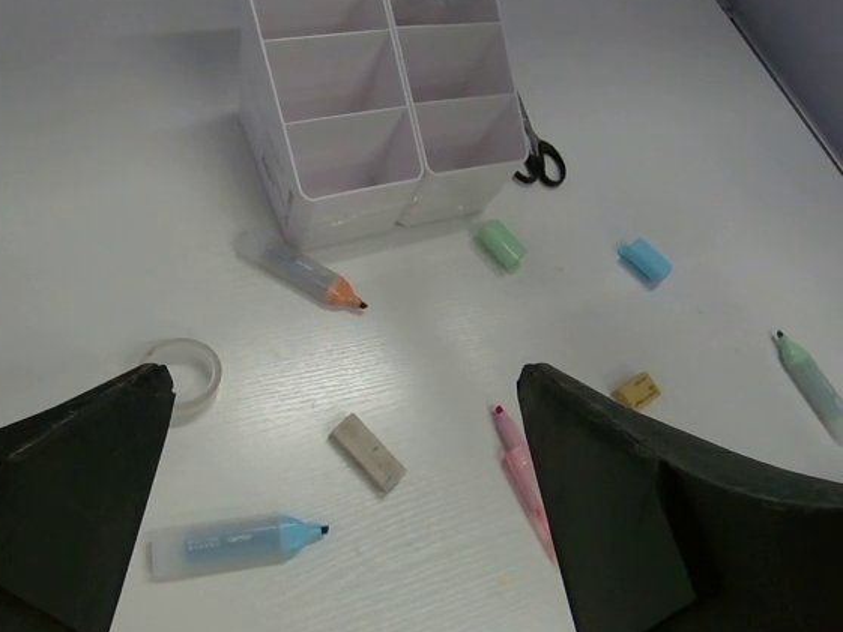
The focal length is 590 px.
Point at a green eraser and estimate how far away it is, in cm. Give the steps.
Position in the image: (498, 240)
Opposite edges: (484, 226), (521, 263)
Size in pixels = √((521 − 484)² + (263 − 226)²) = 52 px
True size ≈ 4.3 cm
Distance from the camera = focal length × true size ÷ size in pixels = 590 × 4.3 ÷ 52 = 48.8 cm
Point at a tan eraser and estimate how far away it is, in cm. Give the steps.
Position in the image: (350, 436)
Opposite edges: (340, 423), (397, 483)
Size in pixels = √((397 − 340)² + (483 − 423)²) = 83 px
True size ≈ 5.3 cm
Distance from the camera = focal length × true size ÷ size in pixels = 590 × 5.3 ÷ 83 = 37.7 cm
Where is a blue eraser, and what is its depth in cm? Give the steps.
Position in the image: (651, 264)
Opposite edges: (631, 245), (664, 278)
Size in pixels = √((664 − 631)² + (278 − 245)²) = 47 px
True size ≈ 4.0 cm
Distance from the camera = focal length × true size ÷ size in pixels = 590 × 4.0 ÷ 47 = 50.2 cm
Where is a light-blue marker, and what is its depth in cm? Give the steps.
Position in the image: (193, 550)
Opposite edges: (151, 557), (328, 529)
Size in pixels = √((328 − 151)² + (557 − 529)²) = 179 px
True size ≈ 10.3 cm
Distance from the camera = focal length × true size ÷ size in pixels = 590 × 10.3 ÷ 179 = 33.9 cm
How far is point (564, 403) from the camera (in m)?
0.119
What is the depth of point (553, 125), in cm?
57.7
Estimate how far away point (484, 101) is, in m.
0.445
